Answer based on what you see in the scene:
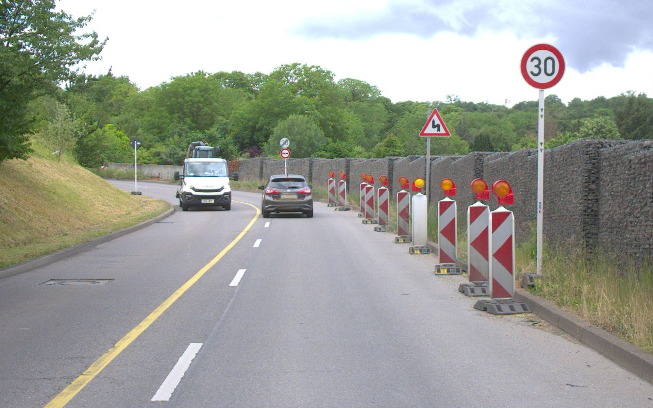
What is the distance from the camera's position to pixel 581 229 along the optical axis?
1636cm

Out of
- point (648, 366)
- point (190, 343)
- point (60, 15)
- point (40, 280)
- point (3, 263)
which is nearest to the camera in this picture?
point (648, 366)

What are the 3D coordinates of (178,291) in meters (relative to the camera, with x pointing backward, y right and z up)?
(-16.47, -2.06, -1.29)

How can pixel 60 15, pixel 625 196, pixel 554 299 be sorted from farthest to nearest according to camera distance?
pixel 60 15
pixel 625 196
pixel 554 299

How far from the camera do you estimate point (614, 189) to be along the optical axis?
603 inches

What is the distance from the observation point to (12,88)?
1077 inches

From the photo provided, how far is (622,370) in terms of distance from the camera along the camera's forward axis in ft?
32.0

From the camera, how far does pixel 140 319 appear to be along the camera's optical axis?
519 inches

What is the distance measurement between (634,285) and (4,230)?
55.0 feet

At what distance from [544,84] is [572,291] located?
279 centimetres

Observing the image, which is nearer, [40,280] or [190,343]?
[190,343]

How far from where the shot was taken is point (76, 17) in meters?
27.3

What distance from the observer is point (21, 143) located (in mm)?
27418

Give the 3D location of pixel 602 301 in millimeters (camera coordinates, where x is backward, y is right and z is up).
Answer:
(-12699, 3032, -1100)

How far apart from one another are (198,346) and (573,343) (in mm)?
3614

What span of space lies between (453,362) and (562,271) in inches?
169

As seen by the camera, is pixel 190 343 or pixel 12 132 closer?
pixel 190 343

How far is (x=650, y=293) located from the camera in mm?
10812

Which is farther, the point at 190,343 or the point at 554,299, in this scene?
the point at 554,299

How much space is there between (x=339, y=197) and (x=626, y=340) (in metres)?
40.3

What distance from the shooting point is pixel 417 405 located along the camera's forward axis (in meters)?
8.24

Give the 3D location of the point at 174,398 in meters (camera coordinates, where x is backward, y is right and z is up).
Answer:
(-8.36, -1.07, -1.41)

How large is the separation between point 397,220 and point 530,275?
1725cm
